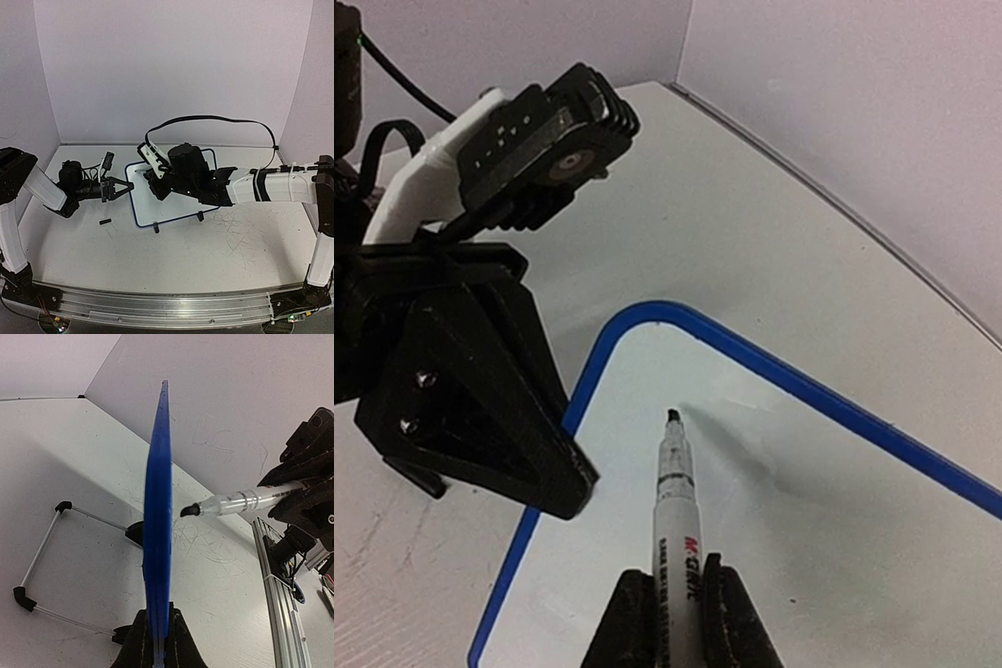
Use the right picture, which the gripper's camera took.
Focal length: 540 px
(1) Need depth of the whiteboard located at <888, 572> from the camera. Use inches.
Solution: 5.3 inches or so.
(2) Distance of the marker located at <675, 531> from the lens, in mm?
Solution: It's about 101 millimetres away.
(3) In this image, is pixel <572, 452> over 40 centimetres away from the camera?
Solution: no
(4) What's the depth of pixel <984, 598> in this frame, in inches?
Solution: I'd estimate 4.9 inches.
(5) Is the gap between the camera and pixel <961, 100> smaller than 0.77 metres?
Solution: yes
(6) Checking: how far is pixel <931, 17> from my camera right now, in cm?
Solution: Approximately 39.0 centimetres.
